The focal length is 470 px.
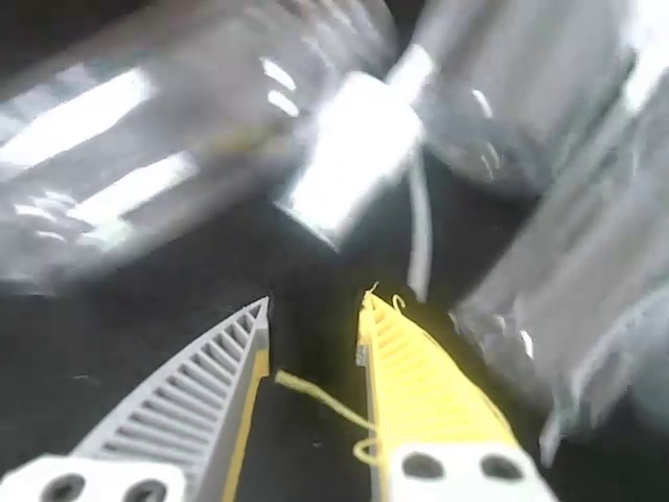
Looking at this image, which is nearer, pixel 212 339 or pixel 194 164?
pixel 212 339

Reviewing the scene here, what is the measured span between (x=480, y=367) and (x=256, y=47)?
12.8cm

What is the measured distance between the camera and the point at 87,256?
0.151 m

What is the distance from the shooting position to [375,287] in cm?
15.4

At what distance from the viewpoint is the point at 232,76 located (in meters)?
0.159

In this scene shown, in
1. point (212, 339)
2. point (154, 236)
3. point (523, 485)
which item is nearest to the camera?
point (523, 485)

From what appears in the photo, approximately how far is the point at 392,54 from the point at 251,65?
1.89 inches

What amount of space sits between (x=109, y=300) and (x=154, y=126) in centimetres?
5.8

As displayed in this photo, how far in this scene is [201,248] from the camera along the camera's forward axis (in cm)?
15.3

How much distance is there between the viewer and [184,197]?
154mm

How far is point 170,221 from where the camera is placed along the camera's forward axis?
0.154 m

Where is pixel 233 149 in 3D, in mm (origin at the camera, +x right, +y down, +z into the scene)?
(-29, -31, 156)

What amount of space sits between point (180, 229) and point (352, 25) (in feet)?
0.294

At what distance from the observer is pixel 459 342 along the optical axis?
15.4 cm

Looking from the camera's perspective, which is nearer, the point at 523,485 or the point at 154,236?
the point at 523,485

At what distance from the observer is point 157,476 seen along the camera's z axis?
0.071m

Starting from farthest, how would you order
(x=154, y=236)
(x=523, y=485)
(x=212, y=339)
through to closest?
(x=154, y=236)
(x=212, y=339)
(x=523, y=485)

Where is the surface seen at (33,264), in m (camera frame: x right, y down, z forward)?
(-0.091, 0.006, 0.151)

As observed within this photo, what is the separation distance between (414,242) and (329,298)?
0.034m

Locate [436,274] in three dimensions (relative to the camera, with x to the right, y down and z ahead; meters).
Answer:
(0.037, 0.010, 0.156)

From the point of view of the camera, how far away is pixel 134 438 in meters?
0.084
